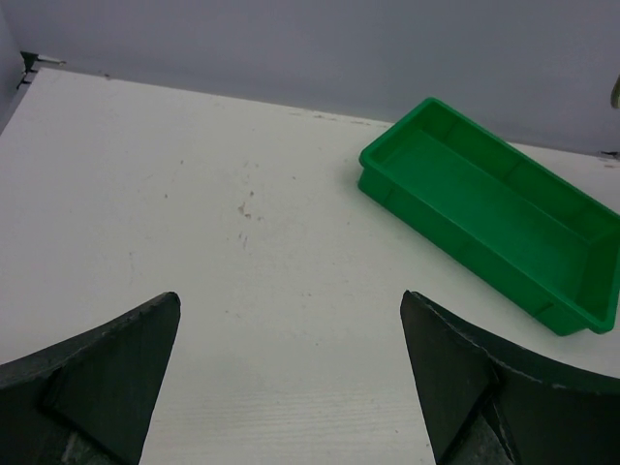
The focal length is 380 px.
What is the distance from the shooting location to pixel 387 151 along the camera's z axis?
23.10 inches

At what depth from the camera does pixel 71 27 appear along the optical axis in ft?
1.793

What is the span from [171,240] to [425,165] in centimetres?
41.9

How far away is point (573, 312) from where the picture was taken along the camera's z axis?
443 mm

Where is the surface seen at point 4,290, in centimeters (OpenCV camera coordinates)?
(-29.9, 5.2, 35.8)

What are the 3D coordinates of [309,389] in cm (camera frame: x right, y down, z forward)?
(-0.7, 15.2, 37.2)

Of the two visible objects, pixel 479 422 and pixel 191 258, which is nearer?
pixel 479 422

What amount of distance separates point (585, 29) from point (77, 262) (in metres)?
0.807

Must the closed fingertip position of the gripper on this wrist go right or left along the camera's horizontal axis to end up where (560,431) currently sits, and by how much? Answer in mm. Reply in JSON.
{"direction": "right", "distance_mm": 46}

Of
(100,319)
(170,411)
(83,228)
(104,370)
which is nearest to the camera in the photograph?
(104,370)

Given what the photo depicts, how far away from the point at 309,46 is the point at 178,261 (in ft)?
1.306

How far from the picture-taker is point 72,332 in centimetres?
35.1

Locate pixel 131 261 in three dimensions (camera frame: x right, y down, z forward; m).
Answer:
(-0.200, 0.028, 0.407)

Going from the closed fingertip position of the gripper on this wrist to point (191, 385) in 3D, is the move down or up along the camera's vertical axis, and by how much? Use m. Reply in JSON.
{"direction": "down", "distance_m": 0.114}

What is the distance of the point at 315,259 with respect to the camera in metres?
0.466

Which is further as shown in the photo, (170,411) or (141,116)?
(141,116)

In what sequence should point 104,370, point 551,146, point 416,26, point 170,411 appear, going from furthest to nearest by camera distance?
point 551,146 → point 416,26 → point 170,411 → point 104,370

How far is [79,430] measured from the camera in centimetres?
8.2

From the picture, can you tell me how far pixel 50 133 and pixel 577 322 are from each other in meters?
0.703

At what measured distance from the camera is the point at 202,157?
521 mm

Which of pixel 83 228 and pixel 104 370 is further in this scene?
pixel 83 228

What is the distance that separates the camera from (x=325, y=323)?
0.419 meters

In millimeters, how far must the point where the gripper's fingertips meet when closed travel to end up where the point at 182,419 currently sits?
254

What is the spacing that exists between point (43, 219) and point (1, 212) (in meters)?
0.041

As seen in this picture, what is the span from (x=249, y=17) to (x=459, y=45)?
338 mm

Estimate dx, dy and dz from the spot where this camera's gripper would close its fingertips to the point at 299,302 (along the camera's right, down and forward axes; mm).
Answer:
(-10, 51, 278)

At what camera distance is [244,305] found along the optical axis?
408 millimetres
